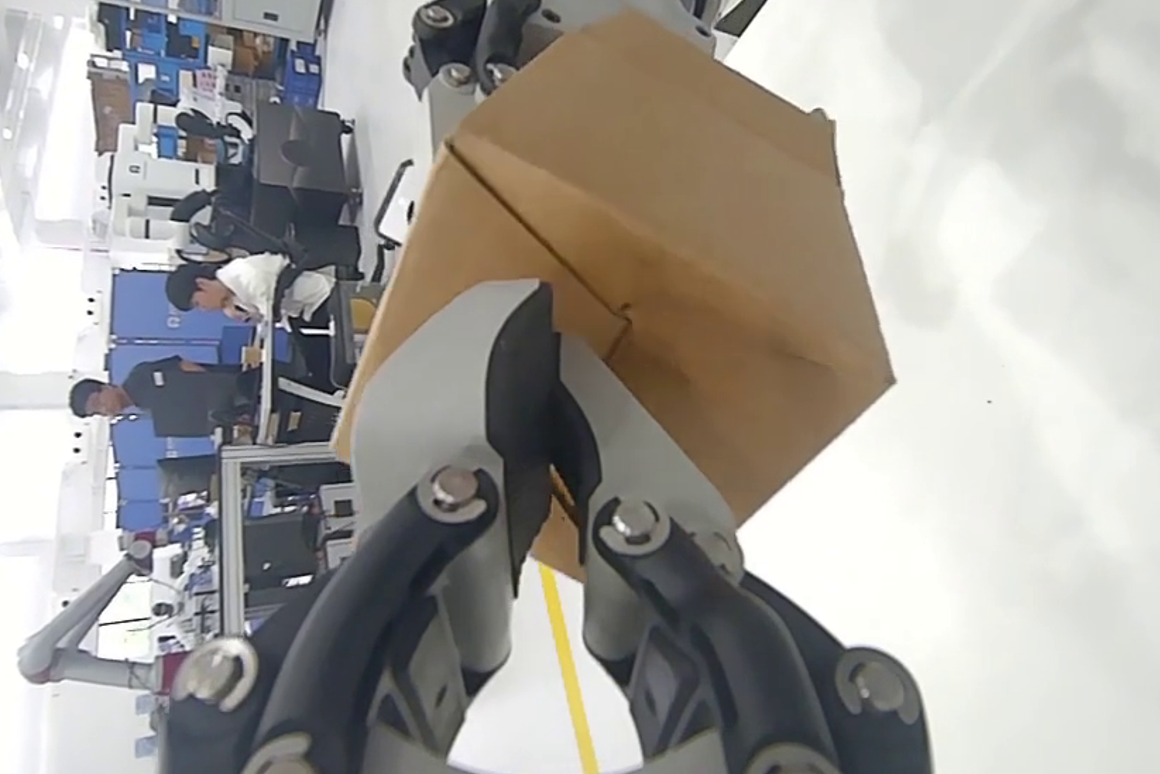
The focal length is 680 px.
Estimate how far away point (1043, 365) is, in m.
0.346
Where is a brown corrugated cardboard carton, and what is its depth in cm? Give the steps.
Location: (680, 213)
Opposite edges: (428, 183), (879, 330)
Size in the image = √((879 - 428)² + (330 - 183)²) = 474 px
Physical size ≈ 8.5 cm
Depth = focal length × physical size / size in the image = 680 × 8.5 / 474 = 12.2 cm
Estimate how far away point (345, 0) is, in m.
4.938
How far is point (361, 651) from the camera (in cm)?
6.9
